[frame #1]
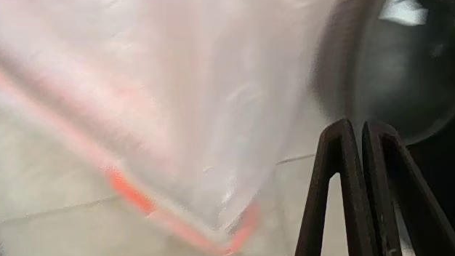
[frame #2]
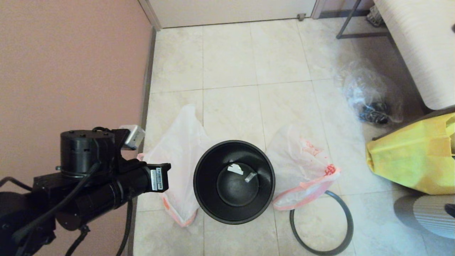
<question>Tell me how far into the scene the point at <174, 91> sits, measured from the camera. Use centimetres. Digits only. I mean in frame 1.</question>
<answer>49.2</answer>
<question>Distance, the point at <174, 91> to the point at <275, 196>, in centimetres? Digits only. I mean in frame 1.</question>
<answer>16.4</answer>
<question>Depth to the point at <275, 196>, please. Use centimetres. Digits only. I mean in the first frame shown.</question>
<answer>53.8</answer>
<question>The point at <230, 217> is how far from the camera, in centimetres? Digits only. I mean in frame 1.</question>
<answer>49.4</answer>
